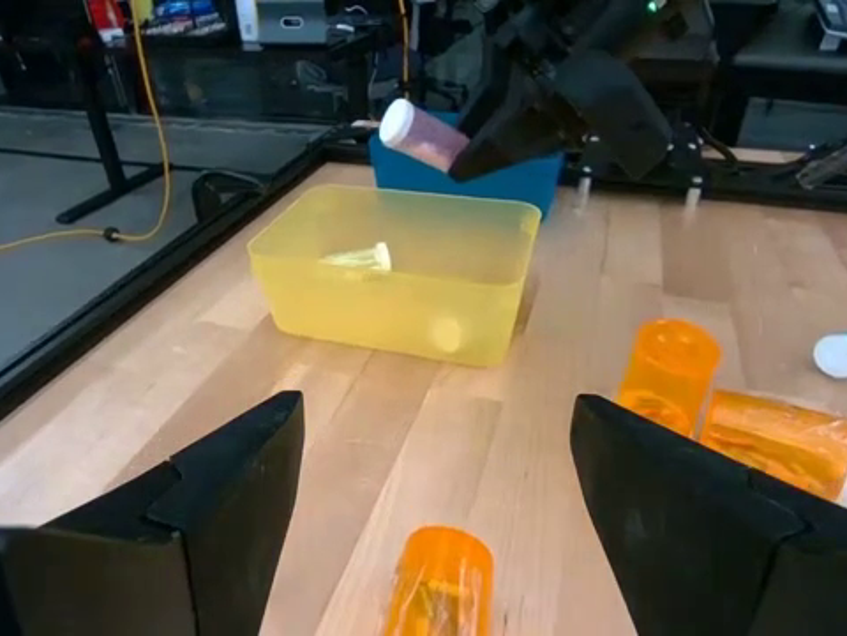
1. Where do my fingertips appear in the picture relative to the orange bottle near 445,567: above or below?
The fingertips appear above the orange bottle near 445,567 in the picture.
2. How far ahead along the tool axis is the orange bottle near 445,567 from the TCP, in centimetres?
9.0cm forward.
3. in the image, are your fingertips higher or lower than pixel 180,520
The fingertips are higher in the image.
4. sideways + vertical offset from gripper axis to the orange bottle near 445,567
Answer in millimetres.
It's 13mm right and 120mm down in the gripper's frame.
